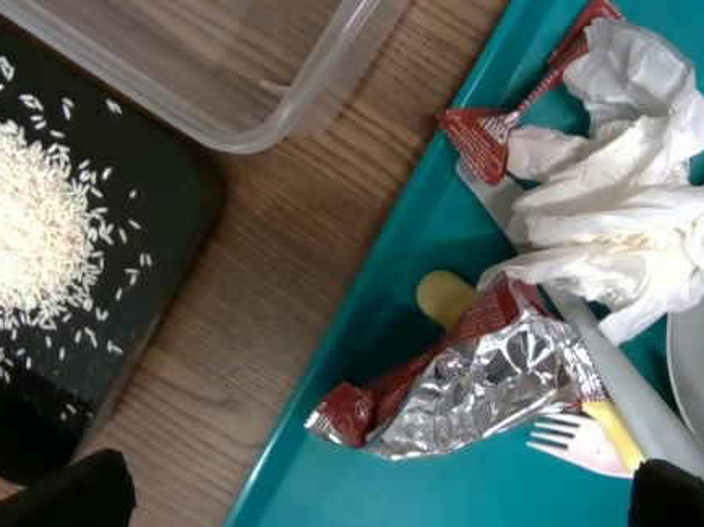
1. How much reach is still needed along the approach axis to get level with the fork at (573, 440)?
Around 12.2 centimetres to go.
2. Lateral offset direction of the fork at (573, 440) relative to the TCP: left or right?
That's right.
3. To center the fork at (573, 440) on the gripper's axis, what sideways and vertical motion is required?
Move 9.0 centimetres to the right and 9.9 centimetres down.
